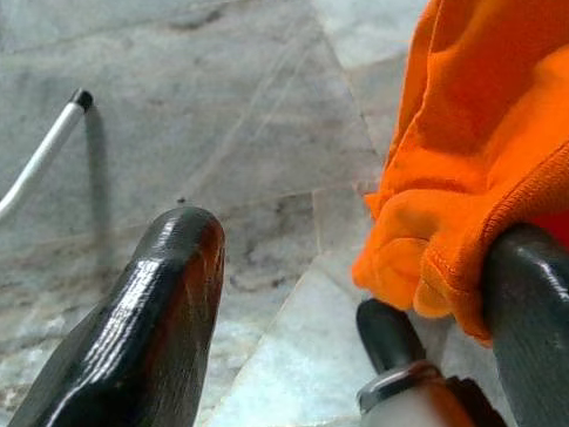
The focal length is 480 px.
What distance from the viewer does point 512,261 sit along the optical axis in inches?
3.04

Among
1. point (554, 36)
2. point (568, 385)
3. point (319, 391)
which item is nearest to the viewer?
point (568, 385)

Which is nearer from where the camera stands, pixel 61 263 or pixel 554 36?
pixel 554 36

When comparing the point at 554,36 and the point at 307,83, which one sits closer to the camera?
the point at 554,36

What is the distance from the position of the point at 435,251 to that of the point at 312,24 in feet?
2.21

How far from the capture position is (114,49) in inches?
29.51

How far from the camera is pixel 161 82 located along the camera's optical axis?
73.1 centimetres

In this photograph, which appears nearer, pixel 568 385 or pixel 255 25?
pixel 568 385

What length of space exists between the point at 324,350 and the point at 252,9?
51.1 centimetres

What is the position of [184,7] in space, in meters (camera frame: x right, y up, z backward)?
(-0.153, 0.318, -0.740)

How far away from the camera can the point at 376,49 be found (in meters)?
0.68

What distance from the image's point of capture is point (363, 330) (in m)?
0.61

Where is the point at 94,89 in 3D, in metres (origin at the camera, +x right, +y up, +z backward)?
(-0.290, 0.190, -0.747)

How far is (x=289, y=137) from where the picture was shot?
2.254ft

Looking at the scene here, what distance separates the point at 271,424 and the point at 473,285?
0.61m

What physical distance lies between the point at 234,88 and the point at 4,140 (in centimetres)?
36.8

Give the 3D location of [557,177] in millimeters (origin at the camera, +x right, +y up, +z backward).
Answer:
(51, 7, -85)

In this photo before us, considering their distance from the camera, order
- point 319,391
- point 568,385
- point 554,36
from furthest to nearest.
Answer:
1. point 319,391
2. point 554,36
3. point 568,385

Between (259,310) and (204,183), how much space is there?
0.651 ft

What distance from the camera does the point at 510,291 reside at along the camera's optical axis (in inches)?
3.02

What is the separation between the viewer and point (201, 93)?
71.9 centimetres

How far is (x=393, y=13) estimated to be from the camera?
2.256 feet

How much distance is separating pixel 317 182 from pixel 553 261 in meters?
0.60
